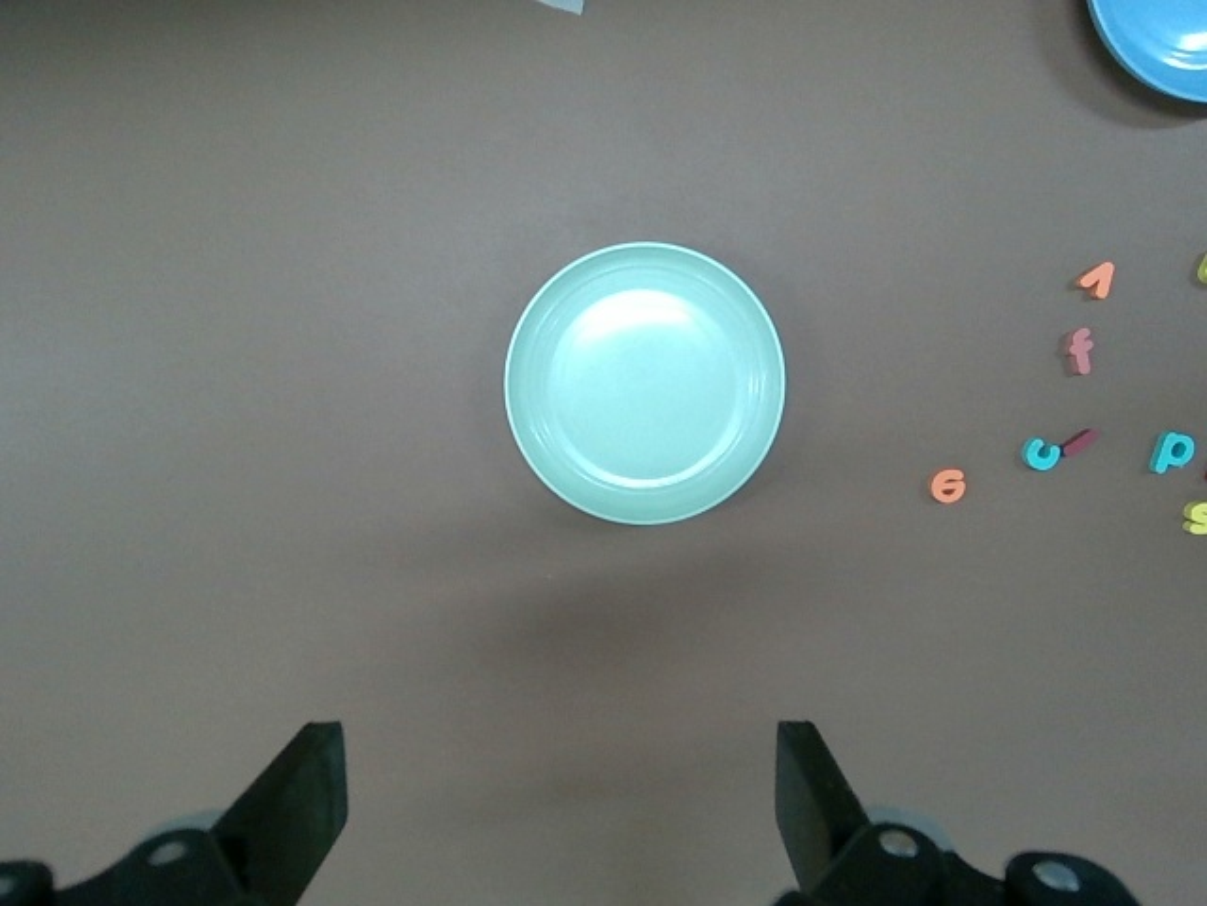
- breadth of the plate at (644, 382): 8 inches
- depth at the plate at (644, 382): 21 inches
